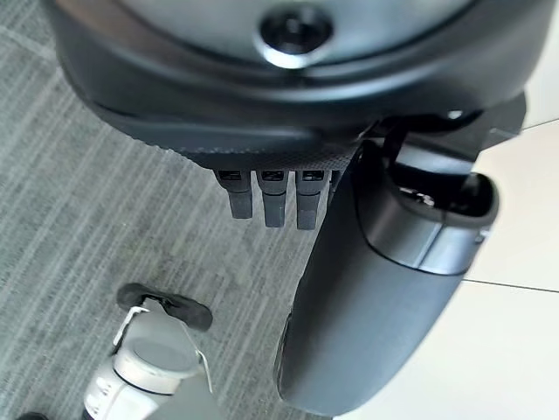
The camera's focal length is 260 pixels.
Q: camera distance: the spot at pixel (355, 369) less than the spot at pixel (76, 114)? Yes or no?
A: Yes.
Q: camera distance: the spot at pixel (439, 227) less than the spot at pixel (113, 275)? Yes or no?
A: Yes.
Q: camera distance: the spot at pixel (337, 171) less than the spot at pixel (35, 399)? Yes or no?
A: Yes.
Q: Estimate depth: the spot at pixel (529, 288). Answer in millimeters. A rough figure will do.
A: 478 mm.
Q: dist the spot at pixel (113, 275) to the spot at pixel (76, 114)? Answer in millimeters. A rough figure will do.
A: 299 mm.
